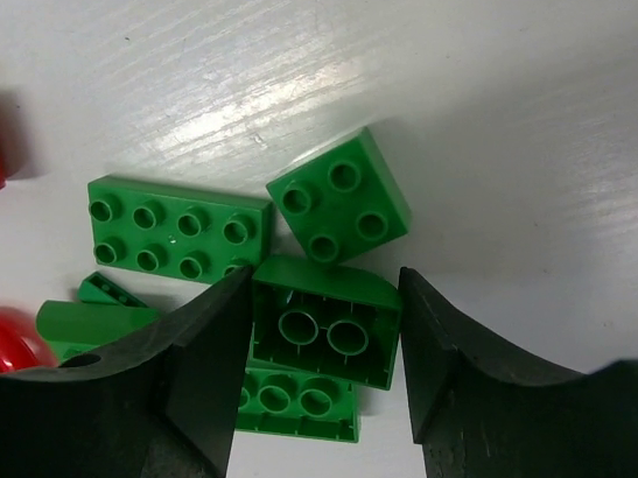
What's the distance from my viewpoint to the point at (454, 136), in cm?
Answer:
13.5
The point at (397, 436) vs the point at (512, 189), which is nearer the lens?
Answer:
point at (512, 189)
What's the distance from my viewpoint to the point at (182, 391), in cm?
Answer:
8.9
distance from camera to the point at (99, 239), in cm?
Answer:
16.5
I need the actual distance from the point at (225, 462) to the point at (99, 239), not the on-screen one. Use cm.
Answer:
9.0
